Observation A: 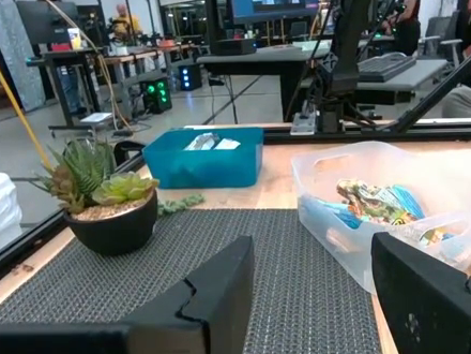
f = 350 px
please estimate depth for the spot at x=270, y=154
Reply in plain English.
Approximately 684 mm.
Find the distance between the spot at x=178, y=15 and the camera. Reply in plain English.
Around 5116 mm.
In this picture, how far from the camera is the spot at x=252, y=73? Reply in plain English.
Around 1224 mm.
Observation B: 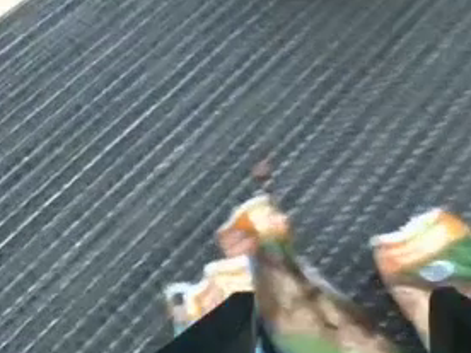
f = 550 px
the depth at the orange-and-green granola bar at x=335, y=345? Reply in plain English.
Maybe 156 mm.
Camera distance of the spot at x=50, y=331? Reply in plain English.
Around 185 mm.
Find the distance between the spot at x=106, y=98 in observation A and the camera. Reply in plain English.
4804 mm from the camera.
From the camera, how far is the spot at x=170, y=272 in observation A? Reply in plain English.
Roughly 373 mm from the viewpoint.
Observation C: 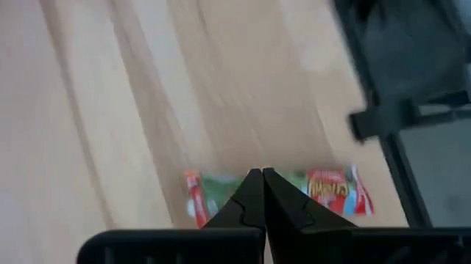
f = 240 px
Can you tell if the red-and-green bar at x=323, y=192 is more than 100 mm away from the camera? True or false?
True.
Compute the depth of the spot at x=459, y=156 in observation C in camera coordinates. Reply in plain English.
About 208 mm from the camera.
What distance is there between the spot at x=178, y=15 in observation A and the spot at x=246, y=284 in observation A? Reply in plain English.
~5599 mm
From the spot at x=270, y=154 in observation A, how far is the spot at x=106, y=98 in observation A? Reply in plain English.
Around 4583 mm, point to point.
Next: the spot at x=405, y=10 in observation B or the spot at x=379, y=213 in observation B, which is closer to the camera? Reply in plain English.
The spot at x=379, y=213 in observation B is the nearer one.
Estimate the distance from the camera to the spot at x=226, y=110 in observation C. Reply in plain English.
Maybe 192 mm.
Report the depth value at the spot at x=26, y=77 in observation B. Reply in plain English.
Looks like 237 mm.
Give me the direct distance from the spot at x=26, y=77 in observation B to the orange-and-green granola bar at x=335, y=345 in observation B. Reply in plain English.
approx 166 mm
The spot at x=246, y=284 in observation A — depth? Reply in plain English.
I'd say 90 mm.
